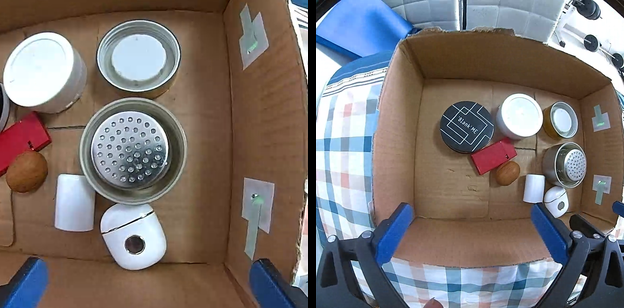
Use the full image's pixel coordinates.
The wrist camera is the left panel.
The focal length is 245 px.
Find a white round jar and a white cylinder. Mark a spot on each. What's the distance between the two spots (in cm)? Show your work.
White round jar: pixel (43, 71), depth ≈ 16.4 cm
White cylinder: pixel (74, 202), depth ≈ 18.7 cm
Difference in the image plane ≈ 10.6 cm
Depth difference = 18.7 - 16.4 = 2.3 cm
Total distance = √(difference in the image plane² + depth difference²) = √(10.6² + 2.3²) = 10.8 cm
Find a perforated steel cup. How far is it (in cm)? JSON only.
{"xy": [132, 151], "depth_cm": 14.4}
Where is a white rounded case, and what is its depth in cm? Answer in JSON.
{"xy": [134, 235], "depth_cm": 18.4}
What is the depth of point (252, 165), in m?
0.158
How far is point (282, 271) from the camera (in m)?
0.109
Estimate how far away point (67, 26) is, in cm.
19.3
